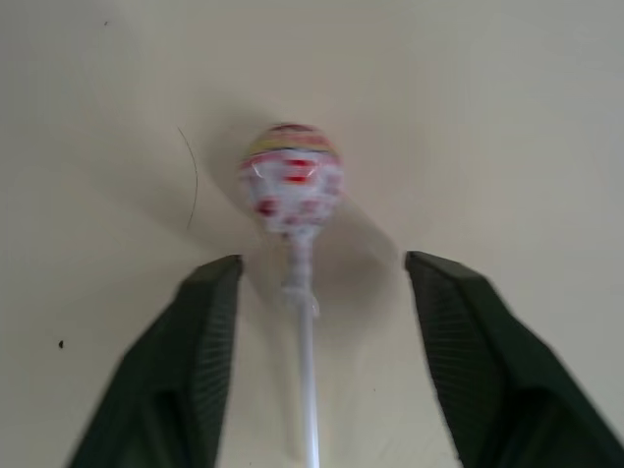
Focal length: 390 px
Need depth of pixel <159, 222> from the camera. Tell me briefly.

Pixel <159, 222> lies at roughly 10.5 cm from the camera.

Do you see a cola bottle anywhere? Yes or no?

No

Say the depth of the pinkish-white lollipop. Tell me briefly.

The distance between the lens and the pinkish-white lollipop is 9.0 cm.

